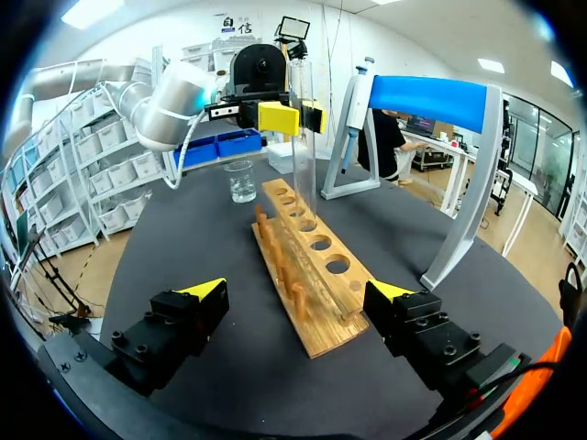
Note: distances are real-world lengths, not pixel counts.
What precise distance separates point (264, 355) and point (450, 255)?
0.789 ft

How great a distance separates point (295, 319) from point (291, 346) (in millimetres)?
31

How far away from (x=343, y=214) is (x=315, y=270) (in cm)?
22.9

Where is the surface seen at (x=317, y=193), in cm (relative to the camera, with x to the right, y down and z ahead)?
(4.8, -4.7, 45.1)

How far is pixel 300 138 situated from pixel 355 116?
0.195 metres

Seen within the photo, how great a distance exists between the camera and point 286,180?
1.742 ft

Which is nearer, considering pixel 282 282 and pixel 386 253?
pixel 282 282

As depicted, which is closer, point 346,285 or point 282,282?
point 346,285

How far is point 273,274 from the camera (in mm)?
241

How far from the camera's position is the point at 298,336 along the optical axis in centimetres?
17.7

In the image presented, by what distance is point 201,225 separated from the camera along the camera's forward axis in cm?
36.0

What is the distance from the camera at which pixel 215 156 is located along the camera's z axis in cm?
161.7

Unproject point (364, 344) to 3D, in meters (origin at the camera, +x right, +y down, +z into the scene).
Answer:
(0.071, 0.138, 0.161)

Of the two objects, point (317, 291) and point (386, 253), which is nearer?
point (317, 291)

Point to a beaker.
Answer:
[240, 180]

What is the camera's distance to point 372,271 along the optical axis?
0.247m

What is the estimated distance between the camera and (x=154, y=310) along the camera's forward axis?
57 millimetres

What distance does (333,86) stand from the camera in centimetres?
222.6
